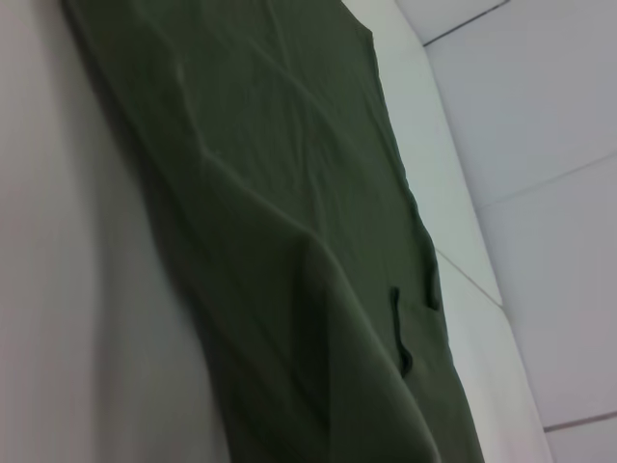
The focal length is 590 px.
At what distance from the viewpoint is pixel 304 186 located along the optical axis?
1.417 feet

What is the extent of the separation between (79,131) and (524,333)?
824 mm

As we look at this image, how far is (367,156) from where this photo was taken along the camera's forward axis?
588 mm

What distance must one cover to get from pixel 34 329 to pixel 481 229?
90.5 centimetres

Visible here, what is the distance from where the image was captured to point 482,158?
3.480 feet

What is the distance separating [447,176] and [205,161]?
0.69 metres

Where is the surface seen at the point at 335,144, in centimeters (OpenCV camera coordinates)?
(3.0, -8.1, 51.9)

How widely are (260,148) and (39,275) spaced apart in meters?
0.20

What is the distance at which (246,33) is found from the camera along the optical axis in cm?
44.0

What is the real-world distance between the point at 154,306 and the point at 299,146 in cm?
22.4

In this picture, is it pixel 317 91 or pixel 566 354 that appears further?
pixel 566 354

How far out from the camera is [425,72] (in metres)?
1.09

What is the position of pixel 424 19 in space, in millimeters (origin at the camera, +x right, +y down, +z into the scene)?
(236, -415, 1138)

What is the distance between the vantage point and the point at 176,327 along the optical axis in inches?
10.53

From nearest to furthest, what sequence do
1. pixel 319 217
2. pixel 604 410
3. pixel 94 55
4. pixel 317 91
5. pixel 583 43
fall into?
pixel 94 55, pixel 319 217, pixel 317 91, pixel 604 410, pixel 583 43

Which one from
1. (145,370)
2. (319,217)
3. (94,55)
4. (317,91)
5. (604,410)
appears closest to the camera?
(145,370)

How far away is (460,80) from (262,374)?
0.98 meters

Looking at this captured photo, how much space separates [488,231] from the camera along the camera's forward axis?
1011mm

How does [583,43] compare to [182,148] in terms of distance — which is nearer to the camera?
[182,148]

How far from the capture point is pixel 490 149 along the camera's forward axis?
1.06 m

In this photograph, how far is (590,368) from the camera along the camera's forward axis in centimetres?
85.9

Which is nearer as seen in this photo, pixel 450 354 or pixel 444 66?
pixel 450 354

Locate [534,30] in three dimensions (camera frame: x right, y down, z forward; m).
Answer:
(0.423, -0.374, 1.079)
